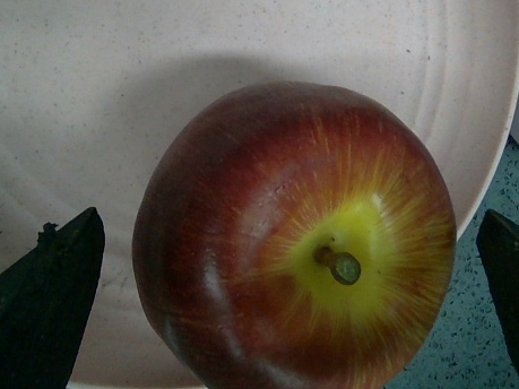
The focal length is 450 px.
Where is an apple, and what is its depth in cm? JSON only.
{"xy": [294, 236], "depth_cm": 8.8}
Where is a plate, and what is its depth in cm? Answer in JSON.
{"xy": [76, 6], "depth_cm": 14.1}
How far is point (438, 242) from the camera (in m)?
0.096
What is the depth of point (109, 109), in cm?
14.5
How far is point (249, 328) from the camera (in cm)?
8.5
